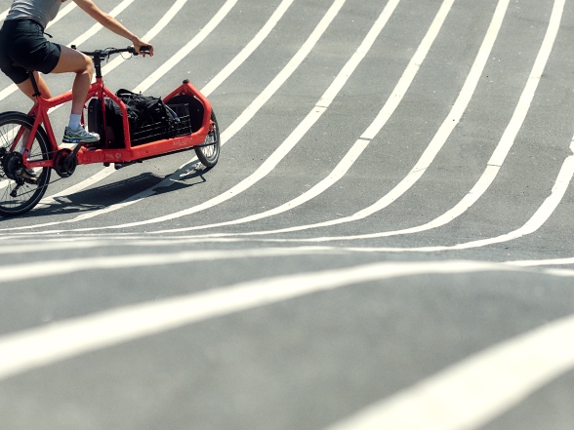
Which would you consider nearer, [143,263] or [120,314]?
[120,314]

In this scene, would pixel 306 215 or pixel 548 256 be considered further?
pixel 306 215

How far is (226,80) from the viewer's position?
35.1 feet

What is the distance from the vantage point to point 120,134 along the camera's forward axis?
7779mm

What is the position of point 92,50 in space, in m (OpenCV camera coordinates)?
(-2.55, -2.17, 11.01)

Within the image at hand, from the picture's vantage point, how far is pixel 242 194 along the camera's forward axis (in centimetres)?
787

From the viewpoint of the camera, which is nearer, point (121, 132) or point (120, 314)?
point (120, 314)

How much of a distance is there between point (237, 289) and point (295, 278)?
12.4 inches

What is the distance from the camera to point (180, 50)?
1140 centimetres

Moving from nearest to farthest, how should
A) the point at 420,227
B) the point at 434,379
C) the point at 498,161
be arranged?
the point at 434,379 < the point at 420,227 < the point at 498,161

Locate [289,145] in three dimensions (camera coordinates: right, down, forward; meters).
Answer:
(0.02, -0.74, 9.09)

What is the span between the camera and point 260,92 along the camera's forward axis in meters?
10.4

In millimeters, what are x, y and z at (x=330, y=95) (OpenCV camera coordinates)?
(523, -1457, 10357)

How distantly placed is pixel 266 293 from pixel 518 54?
31.5 ft

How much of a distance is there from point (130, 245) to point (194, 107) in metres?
4.53

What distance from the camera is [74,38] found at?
37.4ft

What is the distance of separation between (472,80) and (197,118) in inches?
164

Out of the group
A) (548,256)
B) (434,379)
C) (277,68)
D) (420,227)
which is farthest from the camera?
(277,68)

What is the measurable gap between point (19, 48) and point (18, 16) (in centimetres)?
27

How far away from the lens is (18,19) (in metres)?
6.87

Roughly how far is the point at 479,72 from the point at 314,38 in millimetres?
2312

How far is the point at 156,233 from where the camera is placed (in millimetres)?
5780

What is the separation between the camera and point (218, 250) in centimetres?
418
